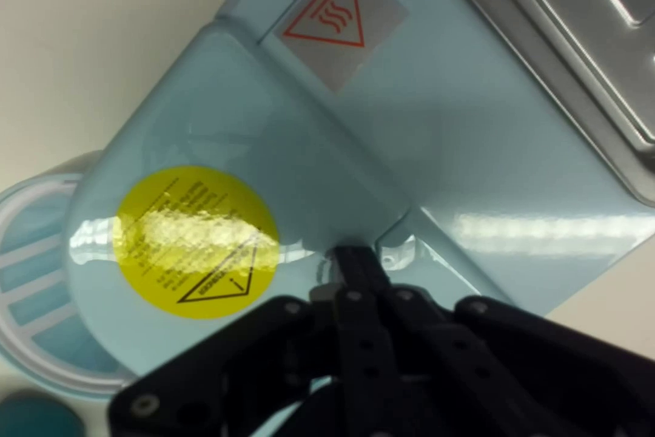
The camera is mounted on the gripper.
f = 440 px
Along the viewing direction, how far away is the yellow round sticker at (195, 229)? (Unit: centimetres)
17.0cm

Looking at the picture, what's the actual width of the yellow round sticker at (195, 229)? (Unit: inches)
2.6in

